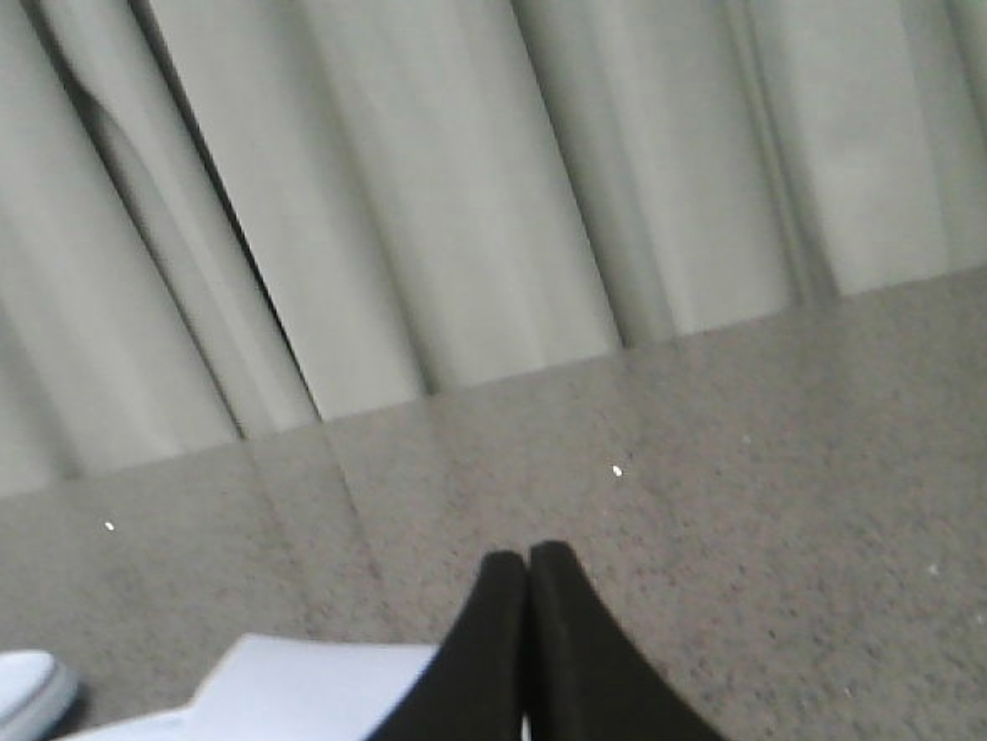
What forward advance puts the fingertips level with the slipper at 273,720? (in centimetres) Still 10.4 centimetres.
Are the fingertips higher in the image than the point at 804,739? Yes.
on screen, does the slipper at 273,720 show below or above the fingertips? In the picture, the slipper at 273,720 is below the fingertips.
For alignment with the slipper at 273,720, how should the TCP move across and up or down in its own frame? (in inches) It's 3.0 inches to the left and 4.5 inches down in the gripper's frame.
